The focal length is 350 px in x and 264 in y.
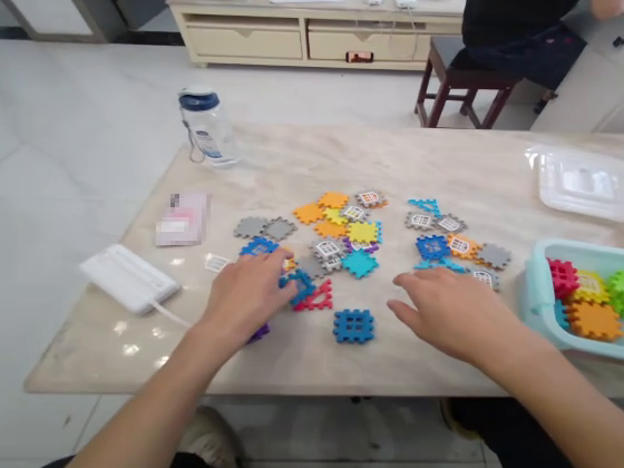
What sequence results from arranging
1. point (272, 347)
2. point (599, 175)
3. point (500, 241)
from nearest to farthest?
point (272, 347) < point (500, 241) < point (599, 175)

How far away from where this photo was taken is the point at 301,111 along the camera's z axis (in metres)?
1.665

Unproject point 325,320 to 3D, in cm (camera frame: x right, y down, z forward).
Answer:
(2.3, 15.8, 55.3)

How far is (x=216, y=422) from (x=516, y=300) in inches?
27.88

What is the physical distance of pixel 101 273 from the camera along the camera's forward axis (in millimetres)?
592

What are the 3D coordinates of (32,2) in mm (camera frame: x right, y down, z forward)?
(-1490, -1632, 1774)

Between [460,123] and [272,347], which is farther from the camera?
[460,123]

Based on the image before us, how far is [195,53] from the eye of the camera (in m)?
1.740

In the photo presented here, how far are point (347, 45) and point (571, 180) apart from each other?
1.479 meters

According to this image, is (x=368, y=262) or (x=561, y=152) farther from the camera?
(x=561, y=152)

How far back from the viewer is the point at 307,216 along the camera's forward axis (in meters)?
0.665

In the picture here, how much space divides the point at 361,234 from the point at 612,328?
384mm

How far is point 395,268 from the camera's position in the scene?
59.1 centimetres

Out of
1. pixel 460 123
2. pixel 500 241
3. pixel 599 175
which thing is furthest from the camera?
pixel 460 123

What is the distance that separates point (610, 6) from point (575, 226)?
2.438 feet

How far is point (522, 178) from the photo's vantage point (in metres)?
0.693

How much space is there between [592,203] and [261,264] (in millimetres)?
655

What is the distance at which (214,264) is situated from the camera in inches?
24.46

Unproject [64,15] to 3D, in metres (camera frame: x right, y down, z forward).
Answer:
(-1.382, -1.612, 1.856)

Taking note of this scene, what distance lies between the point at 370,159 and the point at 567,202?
419 millimetres

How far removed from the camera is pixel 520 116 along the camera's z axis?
5.079 feet

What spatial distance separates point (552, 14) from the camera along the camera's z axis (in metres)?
0.736
